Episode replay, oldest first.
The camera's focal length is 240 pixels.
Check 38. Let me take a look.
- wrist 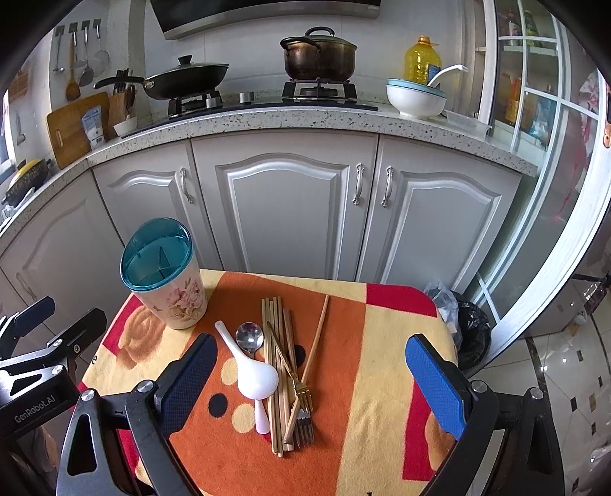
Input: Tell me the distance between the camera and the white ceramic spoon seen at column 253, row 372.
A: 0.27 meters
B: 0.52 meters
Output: A
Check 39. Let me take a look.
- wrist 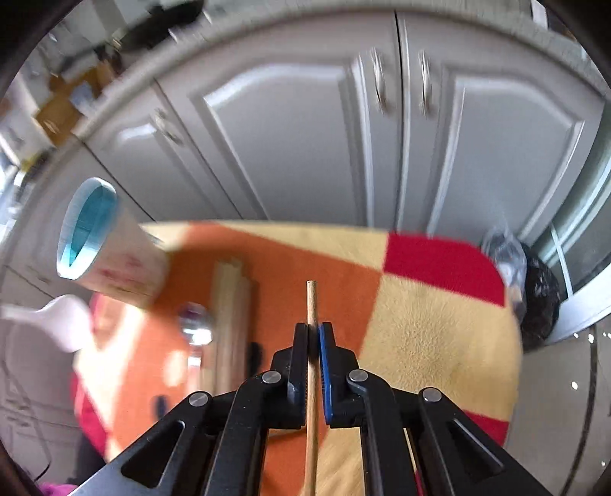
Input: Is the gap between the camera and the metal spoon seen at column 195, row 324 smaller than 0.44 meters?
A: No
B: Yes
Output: B
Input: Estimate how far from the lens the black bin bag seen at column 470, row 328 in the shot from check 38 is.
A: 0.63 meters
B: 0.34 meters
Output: A
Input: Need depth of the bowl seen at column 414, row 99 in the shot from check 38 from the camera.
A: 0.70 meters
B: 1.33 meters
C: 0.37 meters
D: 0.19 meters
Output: C
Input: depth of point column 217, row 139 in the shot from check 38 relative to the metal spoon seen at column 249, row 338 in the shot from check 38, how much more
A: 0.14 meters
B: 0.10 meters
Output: A
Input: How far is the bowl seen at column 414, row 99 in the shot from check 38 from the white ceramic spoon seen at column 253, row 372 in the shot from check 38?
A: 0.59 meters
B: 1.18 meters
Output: A
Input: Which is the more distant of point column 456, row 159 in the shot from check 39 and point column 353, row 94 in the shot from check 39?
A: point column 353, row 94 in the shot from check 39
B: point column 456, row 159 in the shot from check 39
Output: B
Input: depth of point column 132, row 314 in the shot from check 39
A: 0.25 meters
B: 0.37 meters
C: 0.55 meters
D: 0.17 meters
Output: A
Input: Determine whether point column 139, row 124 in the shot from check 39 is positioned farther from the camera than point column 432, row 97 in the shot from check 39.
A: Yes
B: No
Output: A
